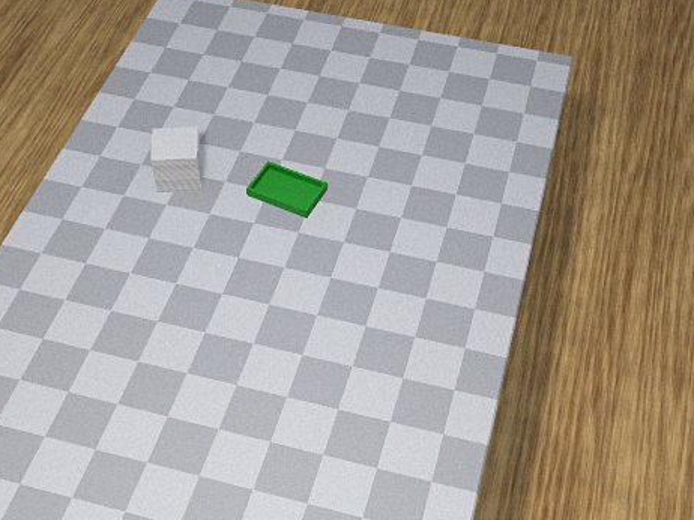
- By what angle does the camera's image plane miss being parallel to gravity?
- 50°.
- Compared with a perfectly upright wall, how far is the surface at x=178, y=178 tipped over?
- 0°.
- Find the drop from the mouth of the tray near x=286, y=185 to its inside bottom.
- 8 millimeters.
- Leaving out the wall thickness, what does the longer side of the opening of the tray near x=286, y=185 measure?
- 71 millimeters.
